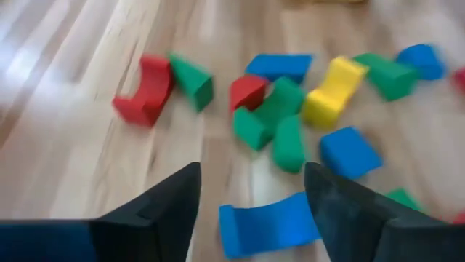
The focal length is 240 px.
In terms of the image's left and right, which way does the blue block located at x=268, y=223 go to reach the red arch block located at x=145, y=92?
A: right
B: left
B
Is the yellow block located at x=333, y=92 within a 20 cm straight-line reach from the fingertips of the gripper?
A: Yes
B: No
A
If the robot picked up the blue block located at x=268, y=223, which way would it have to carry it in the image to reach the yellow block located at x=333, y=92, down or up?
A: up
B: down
A
